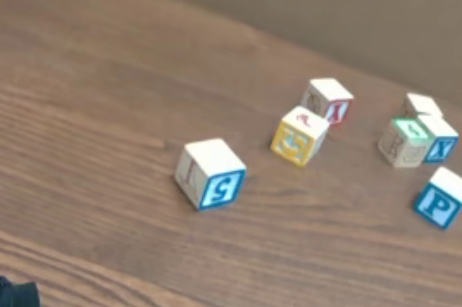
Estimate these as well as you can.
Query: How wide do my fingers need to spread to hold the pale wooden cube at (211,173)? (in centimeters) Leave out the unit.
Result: 4.0
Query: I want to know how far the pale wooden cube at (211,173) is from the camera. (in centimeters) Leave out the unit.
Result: 34.1
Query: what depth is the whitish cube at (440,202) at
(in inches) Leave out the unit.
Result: 16.6
